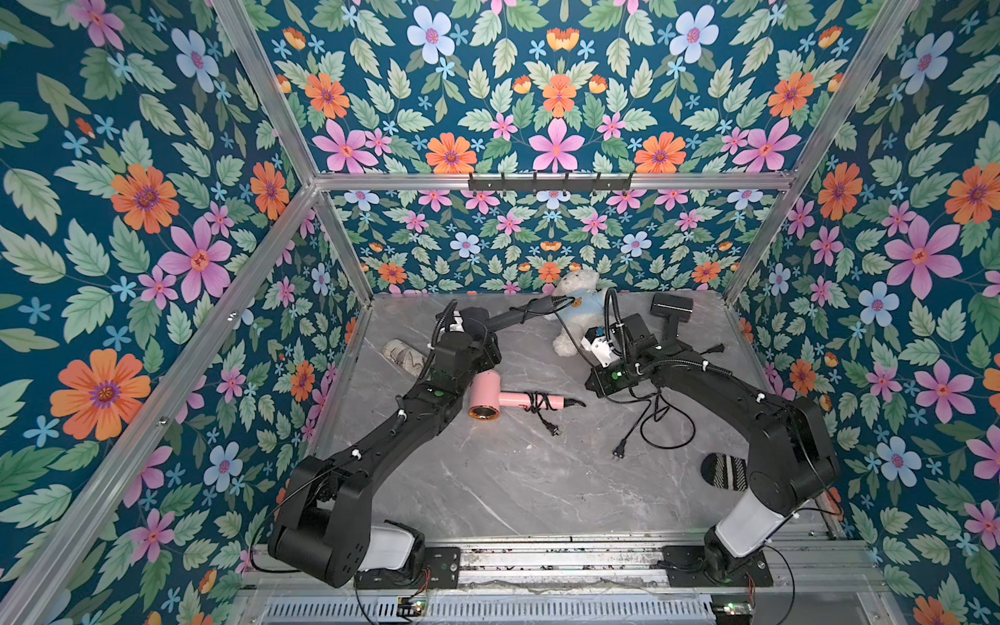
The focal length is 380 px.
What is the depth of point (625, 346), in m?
0.736
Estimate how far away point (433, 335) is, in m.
0.647
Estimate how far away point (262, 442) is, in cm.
81.1
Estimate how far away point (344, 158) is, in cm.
91.1
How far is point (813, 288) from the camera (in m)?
0.918
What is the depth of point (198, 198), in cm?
65.3
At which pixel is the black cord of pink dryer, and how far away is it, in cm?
(539, 400), 93.9 cm
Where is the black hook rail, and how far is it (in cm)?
(563, 185), 94.0 cm
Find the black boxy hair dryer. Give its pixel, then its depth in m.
(676, 309), 1.122 m
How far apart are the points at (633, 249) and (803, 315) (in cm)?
46.6
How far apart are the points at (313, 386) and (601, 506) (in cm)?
77.7
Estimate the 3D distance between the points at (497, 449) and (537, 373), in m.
0.233
